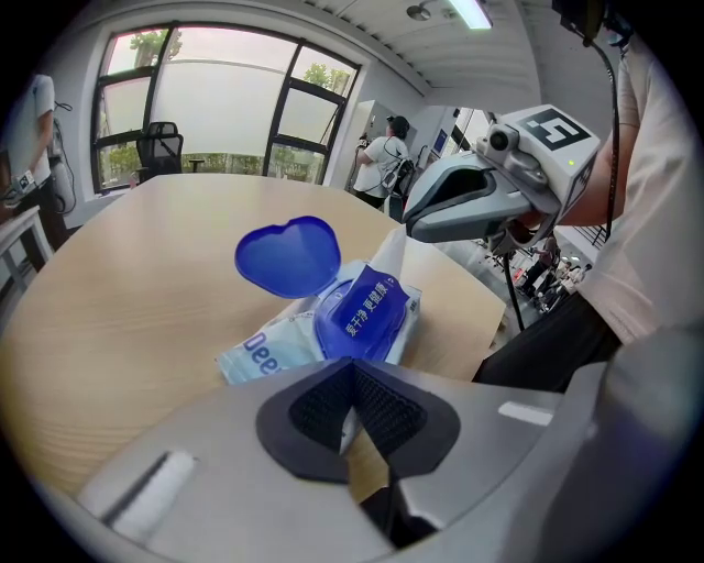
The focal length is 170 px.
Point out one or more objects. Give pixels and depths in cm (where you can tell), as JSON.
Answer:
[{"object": "pack", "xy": [261, 355], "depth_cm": 12.7}, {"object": "wet wipe", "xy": [391, 254]}]

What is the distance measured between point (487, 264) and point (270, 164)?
5.151 meters

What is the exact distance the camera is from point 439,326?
0.835 feet

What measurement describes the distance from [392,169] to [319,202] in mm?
1452

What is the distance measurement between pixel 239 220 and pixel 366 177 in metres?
1.759

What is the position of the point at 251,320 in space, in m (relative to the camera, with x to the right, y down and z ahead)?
(-0.106, 0.046, 0.158)

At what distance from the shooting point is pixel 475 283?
47.2cm

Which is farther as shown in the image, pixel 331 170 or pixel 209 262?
pixel 331 170

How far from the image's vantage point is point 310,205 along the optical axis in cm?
53.2

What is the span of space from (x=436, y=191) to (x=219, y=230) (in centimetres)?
34.8

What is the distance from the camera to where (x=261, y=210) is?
0.378 m

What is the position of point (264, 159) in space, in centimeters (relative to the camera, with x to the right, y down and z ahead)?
(-134.5, -182.8, 208.4)

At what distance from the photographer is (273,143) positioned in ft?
6.574

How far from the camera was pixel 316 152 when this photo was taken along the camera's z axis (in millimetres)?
2433

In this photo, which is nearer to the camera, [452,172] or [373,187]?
[452,172]

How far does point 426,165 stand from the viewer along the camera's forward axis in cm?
285.2

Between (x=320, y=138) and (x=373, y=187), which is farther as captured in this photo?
(x=320, y=138)

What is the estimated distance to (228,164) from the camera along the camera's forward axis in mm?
1886
